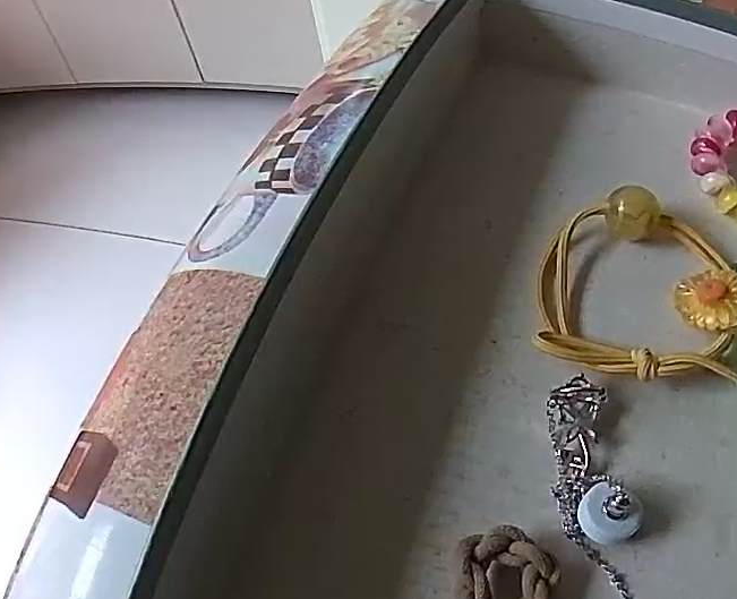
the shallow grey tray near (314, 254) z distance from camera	14 centimetres.
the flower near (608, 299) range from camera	15 centimetres.
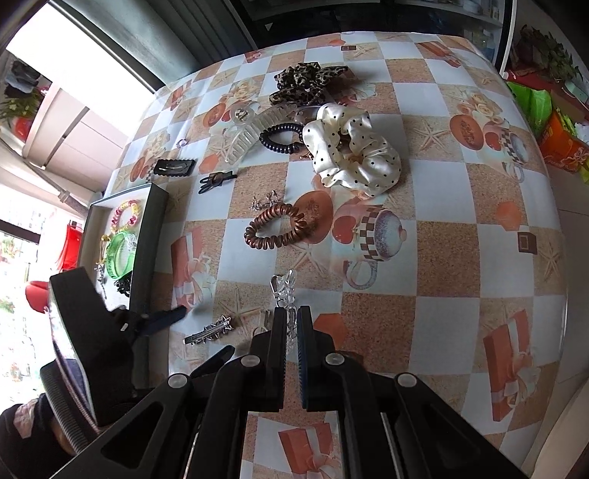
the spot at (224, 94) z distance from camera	33 centimetres.
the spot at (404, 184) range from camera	20 centimetres.
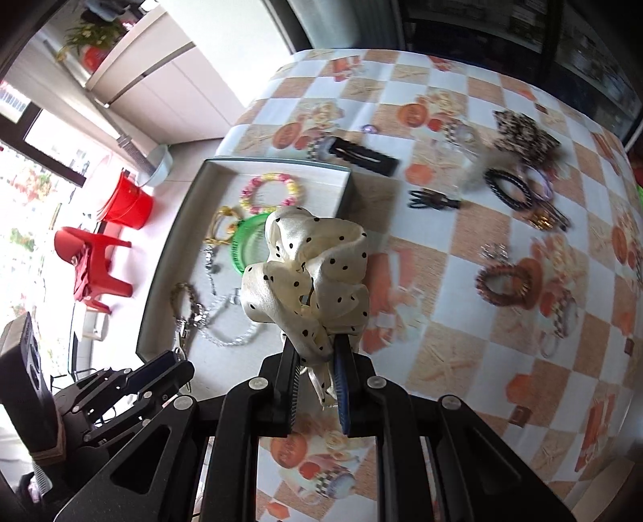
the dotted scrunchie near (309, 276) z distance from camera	11 centimetres.
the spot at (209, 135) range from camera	110 centimetres.
